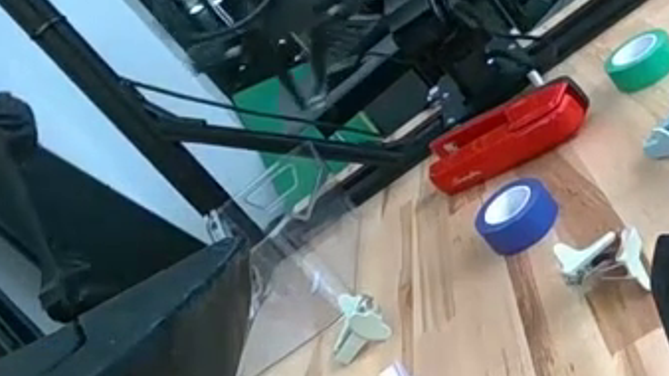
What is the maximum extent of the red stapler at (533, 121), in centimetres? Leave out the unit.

16.9

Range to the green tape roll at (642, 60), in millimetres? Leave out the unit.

551

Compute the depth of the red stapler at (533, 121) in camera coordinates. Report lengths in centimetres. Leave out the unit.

58.0

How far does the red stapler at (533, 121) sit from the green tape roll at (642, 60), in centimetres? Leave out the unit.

10.6

